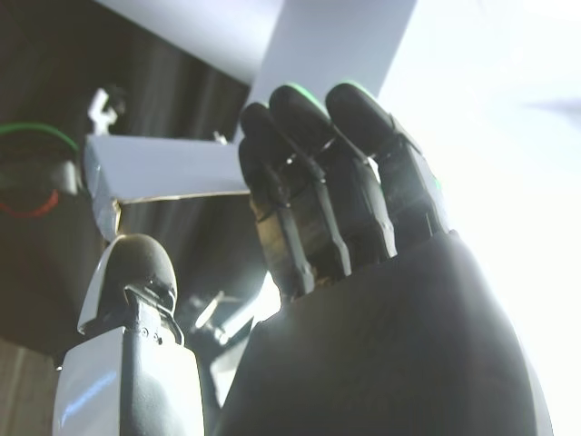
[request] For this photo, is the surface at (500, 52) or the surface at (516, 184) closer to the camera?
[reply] the surface at (500, 52)
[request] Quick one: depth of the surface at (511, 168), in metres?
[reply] 0.358 m
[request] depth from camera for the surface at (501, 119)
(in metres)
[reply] 0.378 m
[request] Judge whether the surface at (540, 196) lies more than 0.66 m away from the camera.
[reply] no
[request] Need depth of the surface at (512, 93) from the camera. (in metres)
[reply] 0.336 m
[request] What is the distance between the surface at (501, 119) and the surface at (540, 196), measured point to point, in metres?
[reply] 0.116 m
